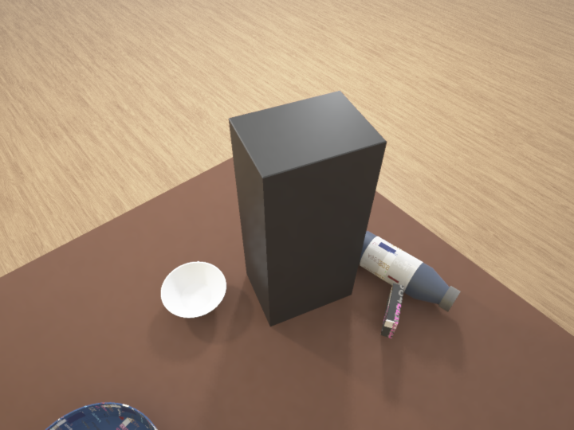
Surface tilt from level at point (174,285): 46°
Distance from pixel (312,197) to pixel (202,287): 25 cm
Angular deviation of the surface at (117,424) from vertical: 90°
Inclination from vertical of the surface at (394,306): 89°
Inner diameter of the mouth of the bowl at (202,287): 8 cm
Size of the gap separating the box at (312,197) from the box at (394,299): 5 cm
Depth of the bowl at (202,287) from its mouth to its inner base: 2 cm
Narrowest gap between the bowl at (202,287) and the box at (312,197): 3 cm
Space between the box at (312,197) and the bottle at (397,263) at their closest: 2 cm
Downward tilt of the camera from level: 49°
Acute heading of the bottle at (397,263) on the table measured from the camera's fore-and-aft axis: 52°
